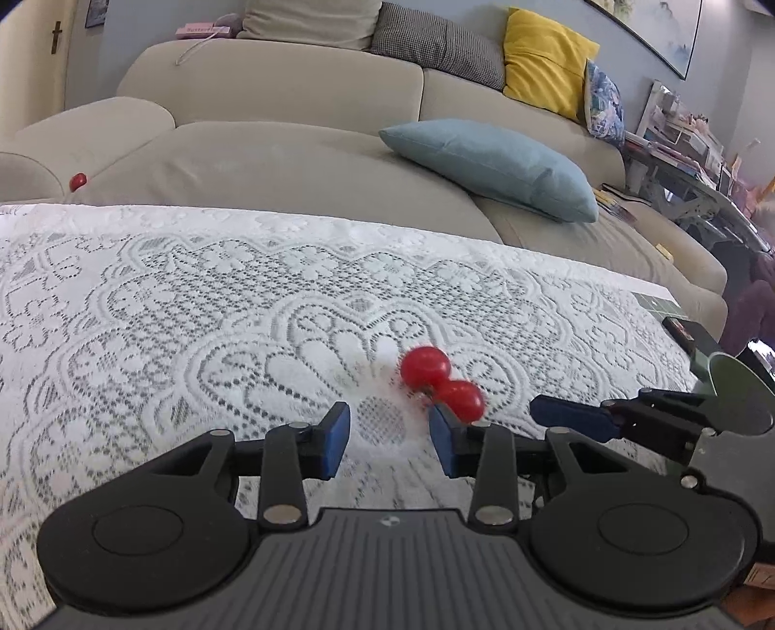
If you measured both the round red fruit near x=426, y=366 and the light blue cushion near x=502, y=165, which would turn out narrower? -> The round red fruit
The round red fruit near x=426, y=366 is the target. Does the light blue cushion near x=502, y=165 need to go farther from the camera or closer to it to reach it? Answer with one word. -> Closer
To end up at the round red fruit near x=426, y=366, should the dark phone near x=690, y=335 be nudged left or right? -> Left
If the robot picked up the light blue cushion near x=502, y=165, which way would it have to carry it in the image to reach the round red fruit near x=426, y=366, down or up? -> Down
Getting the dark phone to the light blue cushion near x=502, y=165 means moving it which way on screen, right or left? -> Left
